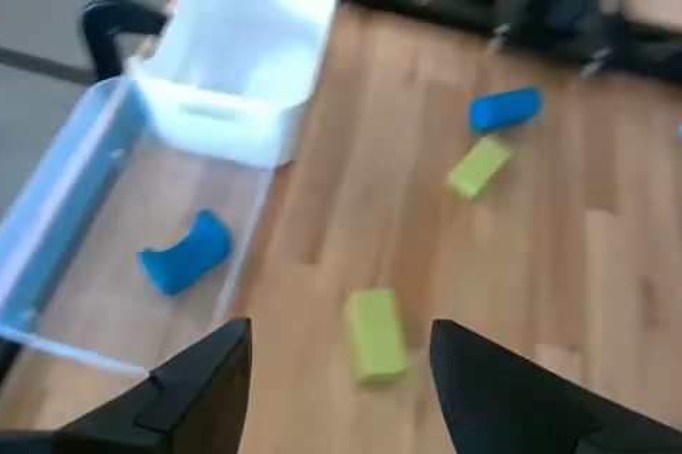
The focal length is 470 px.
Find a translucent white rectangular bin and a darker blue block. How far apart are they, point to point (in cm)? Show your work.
Translucent white rectangular bin: at (56, 292), depth ≈ 32.9 cm
Darker blue block: at (175, 265), depth ≈ 32.7 cm
Offset in the image plane ≈ 8.8 cm
Depth offset = 32.9 − 32.7 = 0.2 cm
Total distance = √(offset in the image plane² + depth offset²) = √(8.8² + 0.2²) = 8.8 cm
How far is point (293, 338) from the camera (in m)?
0.332
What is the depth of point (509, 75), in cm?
49.1
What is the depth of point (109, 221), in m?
0.359
